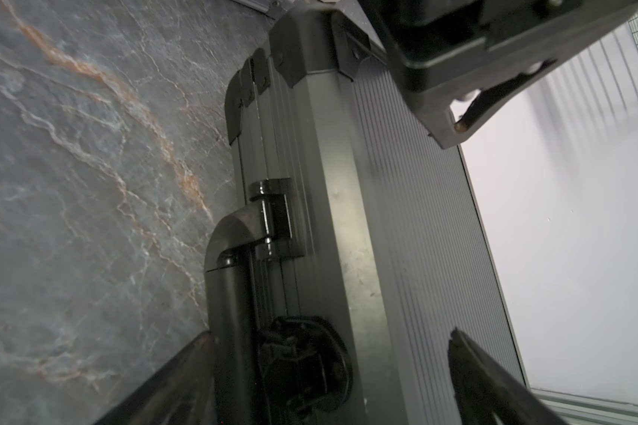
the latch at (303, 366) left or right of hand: left
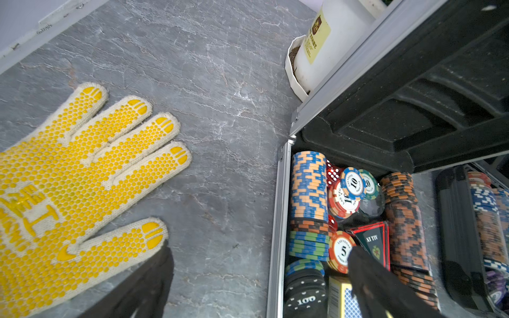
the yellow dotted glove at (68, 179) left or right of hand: left
